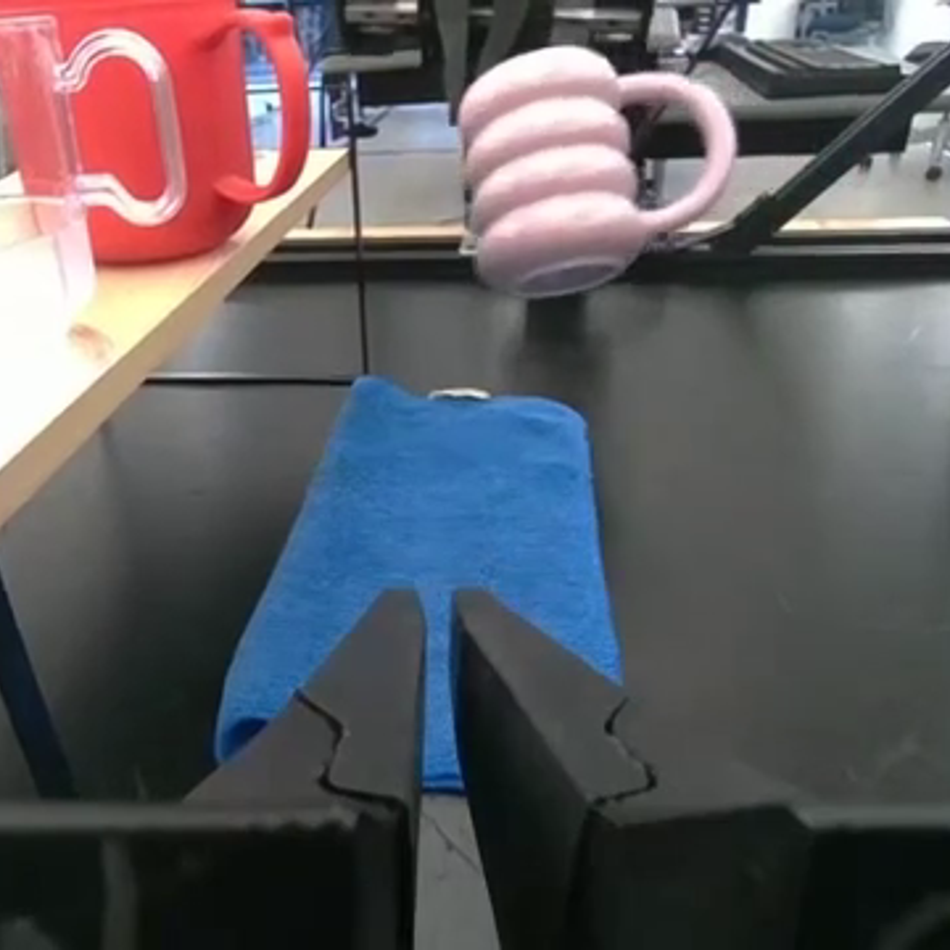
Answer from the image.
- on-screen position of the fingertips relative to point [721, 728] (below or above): Above
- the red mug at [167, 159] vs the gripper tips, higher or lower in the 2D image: Higher
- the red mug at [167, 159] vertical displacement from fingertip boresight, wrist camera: 5.9 cm up
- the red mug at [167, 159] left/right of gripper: Left
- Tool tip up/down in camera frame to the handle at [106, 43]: Up
